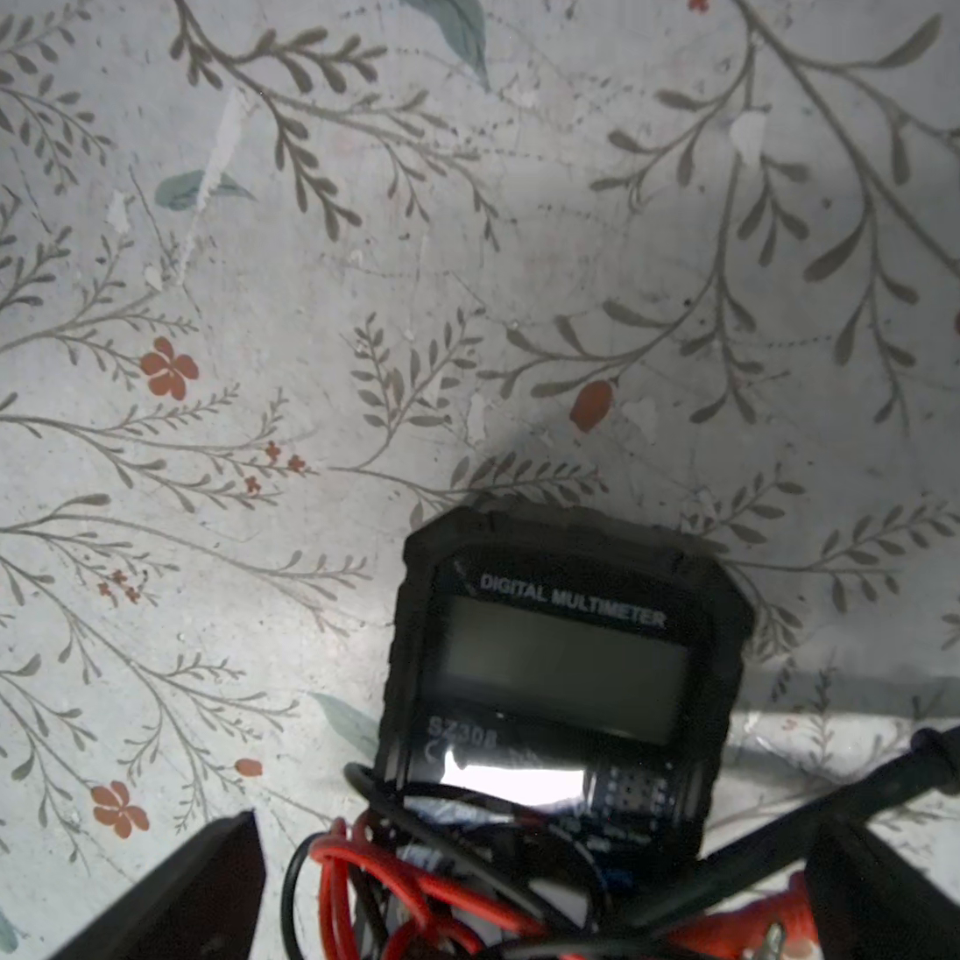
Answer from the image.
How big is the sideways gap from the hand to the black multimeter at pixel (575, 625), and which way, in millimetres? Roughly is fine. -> right 5 mm
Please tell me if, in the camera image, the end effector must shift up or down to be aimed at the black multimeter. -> up
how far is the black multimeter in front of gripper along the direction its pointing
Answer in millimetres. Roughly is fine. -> approx. 30 mm
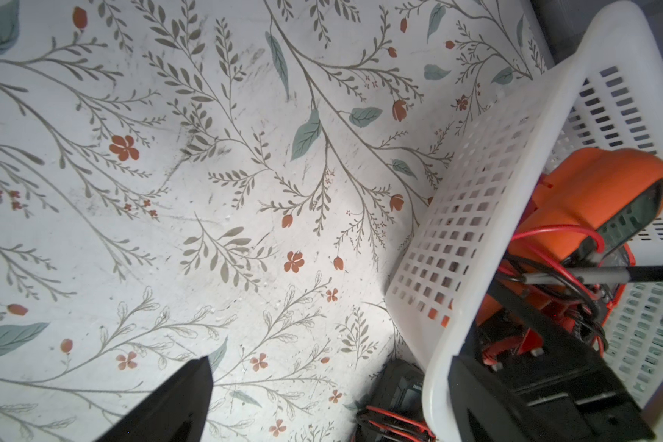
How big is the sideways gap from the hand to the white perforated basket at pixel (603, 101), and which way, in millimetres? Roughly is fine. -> right 209 mm
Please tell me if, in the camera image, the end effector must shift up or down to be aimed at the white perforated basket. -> up
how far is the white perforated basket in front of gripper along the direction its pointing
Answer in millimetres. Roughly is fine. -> approx. 149 mm
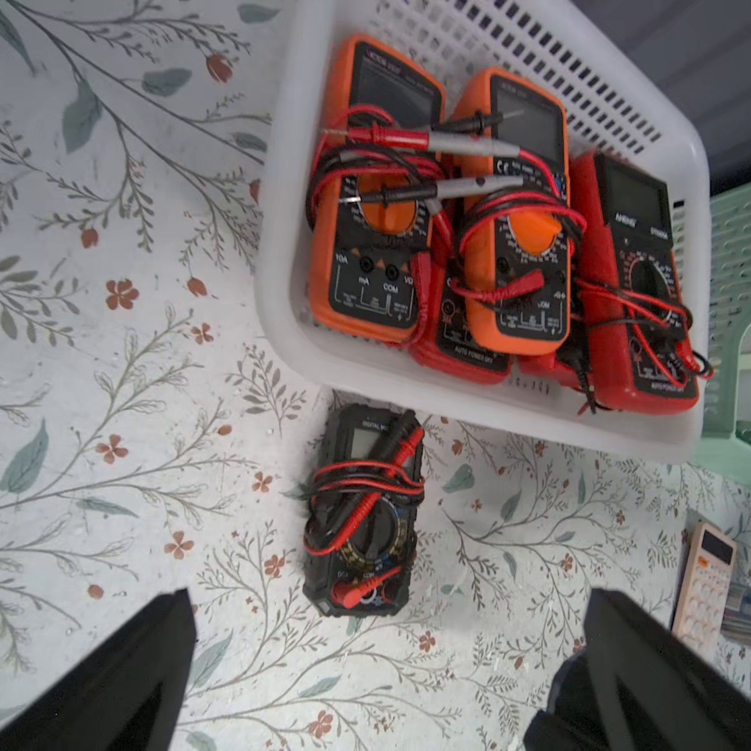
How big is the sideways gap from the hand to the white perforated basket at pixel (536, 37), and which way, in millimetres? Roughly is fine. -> right 105 mm
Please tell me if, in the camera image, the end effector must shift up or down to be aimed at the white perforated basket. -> up
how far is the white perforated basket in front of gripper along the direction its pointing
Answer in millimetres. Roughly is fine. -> approx. 291 mm
